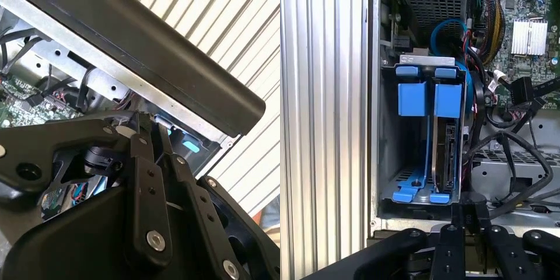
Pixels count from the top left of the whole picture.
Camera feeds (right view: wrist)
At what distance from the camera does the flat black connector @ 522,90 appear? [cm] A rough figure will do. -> 13 cm
